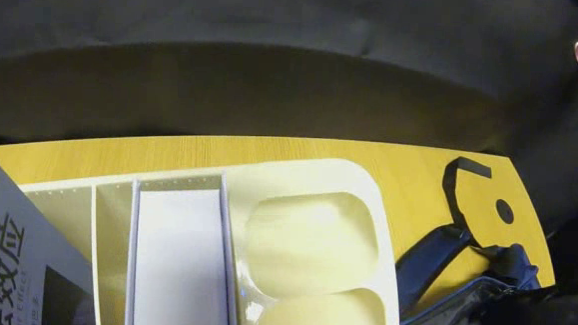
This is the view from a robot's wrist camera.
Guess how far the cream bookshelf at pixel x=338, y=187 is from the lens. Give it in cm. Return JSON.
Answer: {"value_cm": 20.1}
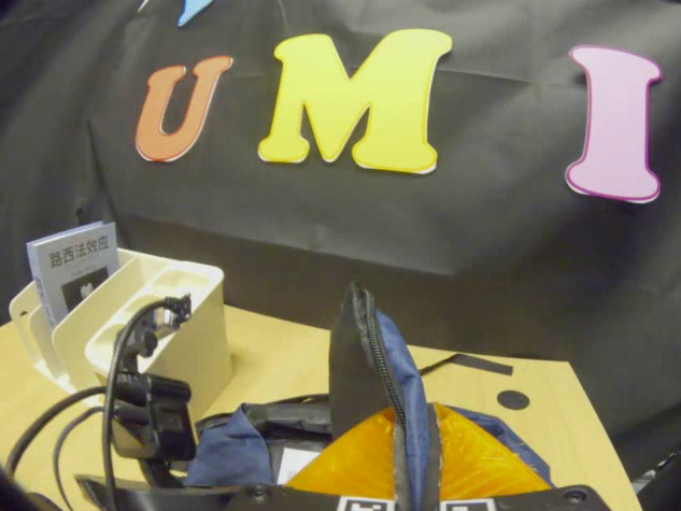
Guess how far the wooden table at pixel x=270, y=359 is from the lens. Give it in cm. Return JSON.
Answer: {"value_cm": 58.6}
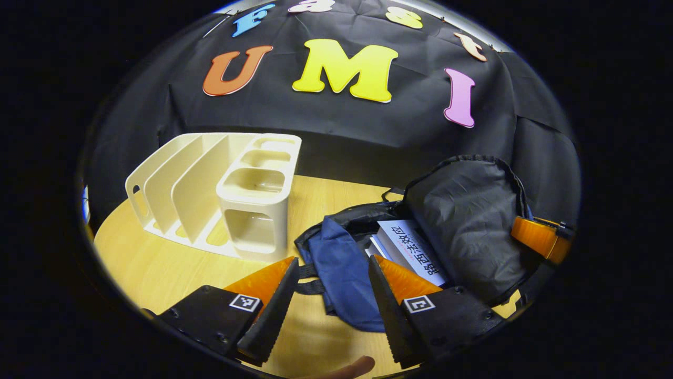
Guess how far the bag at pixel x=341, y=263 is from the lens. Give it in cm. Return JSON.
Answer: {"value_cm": 24.4}
